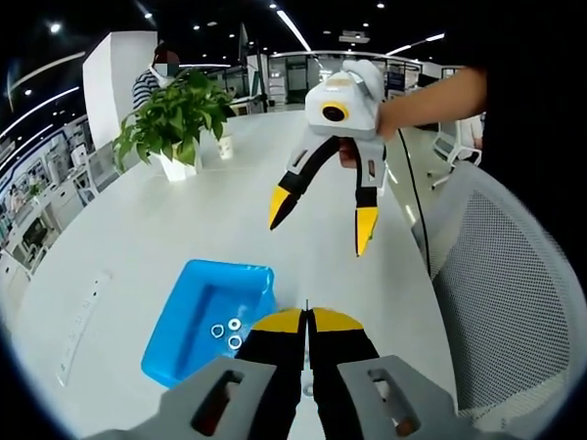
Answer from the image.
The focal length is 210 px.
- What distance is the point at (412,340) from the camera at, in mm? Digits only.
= 184
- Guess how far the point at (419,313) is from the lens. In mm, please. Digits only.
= 210
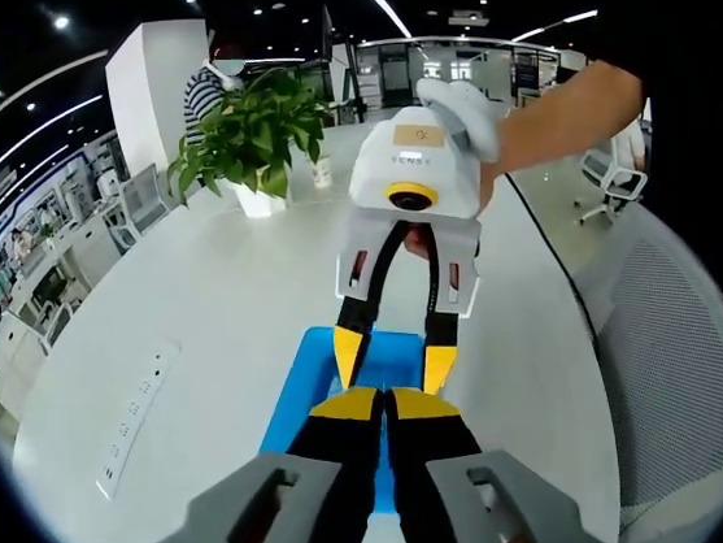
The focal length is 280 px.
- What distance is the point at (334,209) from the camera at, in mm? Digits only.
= 609
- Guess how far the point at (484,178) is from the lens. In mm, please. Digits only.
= 195
